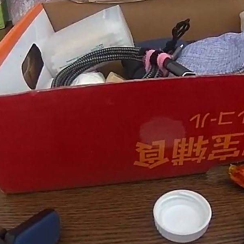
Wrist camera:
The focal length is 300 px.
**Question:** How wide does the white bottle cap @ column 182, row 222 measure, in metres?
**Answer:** 0.031

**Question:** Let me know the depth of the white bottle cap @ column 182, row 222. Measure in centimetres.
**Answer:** 15.1

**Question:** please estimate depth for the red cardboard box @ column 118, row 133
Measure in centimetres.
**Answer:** 15.5

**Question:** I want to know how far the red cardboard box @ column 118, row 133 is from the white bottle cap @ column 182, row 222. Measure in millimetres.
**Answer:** 56

